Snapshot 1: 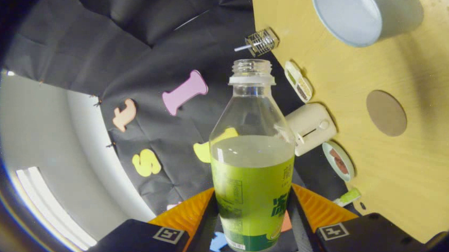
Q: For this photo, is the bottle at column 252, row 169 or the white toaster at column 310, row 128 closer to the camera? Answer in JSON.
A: {"value": "bottle"}
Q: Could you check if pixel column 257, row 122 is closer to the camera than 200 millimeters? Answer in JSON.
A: {"value": true}
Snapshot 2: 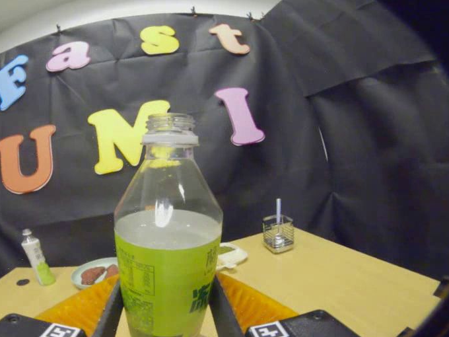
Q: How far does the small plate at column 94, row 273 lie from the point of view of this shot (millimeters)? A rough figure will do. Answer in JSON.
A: {"value_mm": 470}
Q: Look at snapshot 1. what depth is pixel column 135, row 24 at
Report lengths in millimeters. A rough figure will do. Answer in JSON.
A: {"value_mm": 699}
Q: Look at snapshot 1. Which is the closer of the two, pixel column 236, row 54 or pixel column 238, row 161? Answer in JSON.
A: {"value": "pixel column 238, row 161"}
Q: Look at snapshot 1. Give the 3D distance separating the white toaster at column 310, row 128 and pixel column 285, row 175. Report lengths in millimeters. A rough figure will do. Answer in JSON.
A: {"value_mm": 415}
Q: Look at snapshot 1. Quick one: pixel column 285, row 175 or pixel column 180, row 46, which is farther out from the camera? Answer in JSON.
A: {"value": "pixel column 180, row 46"}
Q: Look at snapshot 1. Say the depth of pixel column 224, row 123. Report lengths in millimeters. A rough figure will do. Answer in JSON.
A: {"value_mm": 107}
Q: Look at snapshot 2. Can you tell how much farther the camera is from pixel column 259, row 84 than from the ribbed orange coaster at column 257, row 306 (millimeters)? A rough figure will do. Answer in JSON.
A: {"value_mm": 844}
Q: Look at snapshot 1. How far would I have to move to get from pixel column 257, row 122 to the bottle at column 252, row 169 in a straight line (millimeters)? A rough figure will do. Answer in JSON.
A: {"value_mm": 32}
